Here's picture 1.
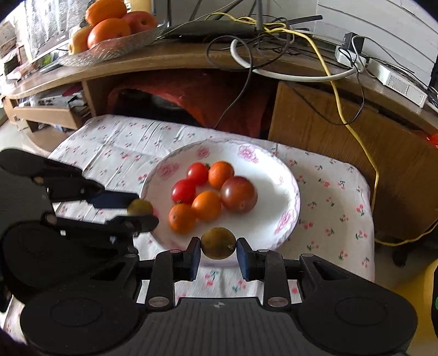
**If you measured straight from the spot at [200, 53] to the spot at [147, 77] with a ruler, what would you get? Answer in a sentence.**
The Euclidean distance from the spot at [200, 53] to the spot at [147, 77] measures 211 millimeters.

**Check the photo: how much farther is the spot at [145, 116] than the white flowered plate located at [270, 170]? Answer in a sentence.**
In this image, the spot at [145, 116] is behind the white flowered plate located at [270, 170] by roughly 161 millimeters.

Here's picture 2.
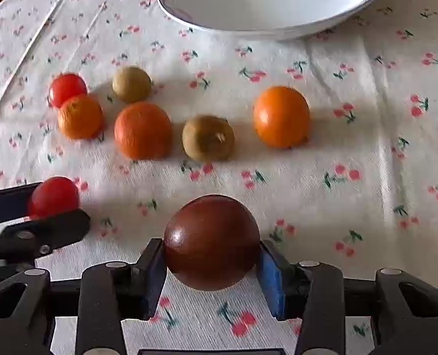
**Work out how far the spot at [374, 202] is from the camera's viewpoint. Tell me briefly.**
The depth of the spot at [374, 202] is 176 millimeters.

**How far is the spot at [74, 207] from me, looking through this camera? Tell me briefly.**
The camera depth at the spot at [74, 207] is 197 millimeters.

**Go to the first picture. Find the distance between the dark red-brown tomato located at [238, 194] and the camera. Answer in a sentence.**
Looking through the camera, the dark red-brown tomato located at [238, 194] is about 214 millimeters away.

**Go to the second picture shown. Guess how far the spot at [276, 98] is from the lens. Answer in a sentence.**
The spot at [276, 98] lies at roughly 192 millimeters from the camera.

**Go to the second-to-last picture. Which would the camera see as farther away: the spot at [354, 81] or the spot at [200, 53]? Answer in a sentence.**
Of the spot at [354, 81] and the spot at [200, 53], the camera is farther from the spot at [200, 53].

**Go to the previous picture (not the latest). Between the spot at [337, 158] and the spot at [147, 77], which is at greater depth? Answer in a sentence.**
Comparing the spot at [337, 158] with the spot at [147, 77], the object at greater depth is the spot at [147, 77].

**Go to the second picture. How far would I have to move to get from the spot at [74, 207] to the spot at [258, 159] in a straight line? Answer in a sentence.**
The Euclidean distance from the spot at [74, 207] to the spot at [258, 159] measures 106 millimeters.

